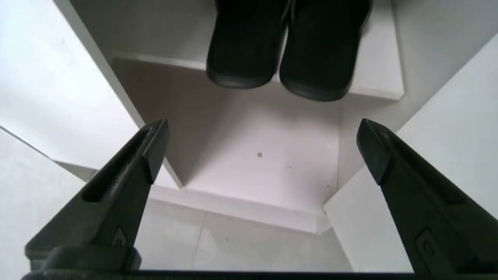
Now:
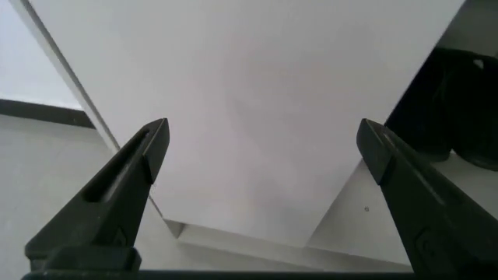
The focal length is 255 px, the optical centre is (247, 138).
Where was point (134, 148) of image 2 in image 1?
on the gripper
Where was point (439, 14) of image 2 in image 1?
out of view
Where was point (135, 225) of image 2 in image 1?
on the gripper
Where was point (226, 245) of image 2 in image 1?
hidden
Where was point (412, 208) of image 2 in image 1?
on the gripper
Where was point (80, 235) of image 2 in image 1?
on the gripper
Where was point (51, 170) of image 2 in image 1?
out of view
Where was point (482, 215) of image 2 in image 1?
on the gripper
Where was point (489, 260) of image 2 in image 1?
on the gripper
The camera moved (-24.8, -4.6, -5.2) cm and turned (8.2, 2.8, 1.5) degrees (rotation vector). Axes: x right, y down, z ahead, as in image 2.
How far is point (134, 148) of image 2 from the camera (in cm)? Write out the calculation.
In image 1: it moves with the camera, so can't triangulate
Depth by eye ≈ 10.5 cm
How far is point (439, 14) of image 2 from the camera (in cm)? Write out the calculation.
In image 1: out of view, so can't triangulate
Depth by eye ≈ 16.4 cm
